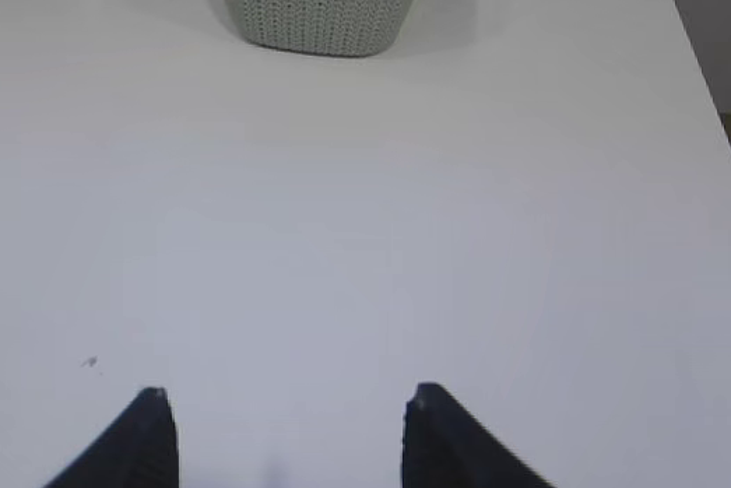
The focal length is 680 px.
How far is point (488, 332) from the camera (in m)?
0.379
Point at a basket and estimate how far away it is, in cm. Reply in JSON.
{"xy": [287, 7], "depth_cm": 47.2}
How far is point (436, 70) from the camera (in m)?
0.508
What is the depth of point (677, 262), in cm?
41.2
